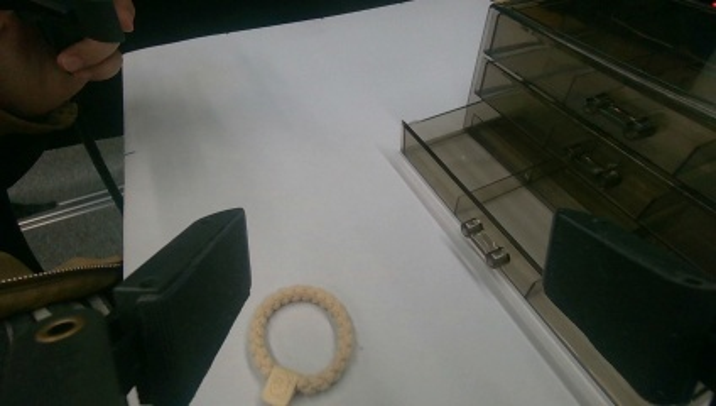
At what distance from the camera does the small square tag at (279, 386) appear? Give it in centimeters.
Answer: The camera is 17.4 centimeters from the small square tag at (279, 386).
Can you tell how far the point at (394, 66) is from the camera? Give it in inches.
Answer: That's 16.2 inches.
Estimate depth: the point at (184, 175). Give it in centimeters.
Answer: Close to 28.8 centimeters.
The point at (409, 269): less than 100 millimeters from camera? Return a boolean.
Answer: False
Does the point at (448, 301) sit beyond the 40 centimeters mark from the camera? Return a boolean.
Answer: False
